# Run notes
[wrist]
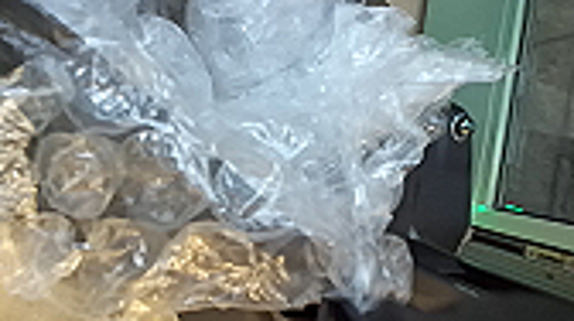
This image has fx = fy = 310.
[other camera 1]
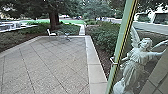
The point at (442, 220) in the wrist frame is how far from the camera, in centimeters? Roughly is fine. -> Approx. 60 cm
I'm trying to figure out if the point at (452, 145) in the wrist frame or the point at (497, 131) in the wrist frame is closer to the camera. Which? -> The point at (452, 145) in the wrist frame
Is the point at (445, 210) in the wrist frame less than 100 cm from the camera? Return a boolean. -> True
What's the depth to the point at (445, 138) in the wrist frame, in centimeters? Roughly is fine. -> Approx. 59 cm
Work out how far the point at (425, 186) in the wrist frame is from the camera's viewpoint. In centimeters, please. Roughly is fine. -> Approx. 58 cm
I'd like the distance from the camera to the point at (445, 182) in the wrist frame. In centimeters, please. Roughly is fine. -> Approx. 60 cm
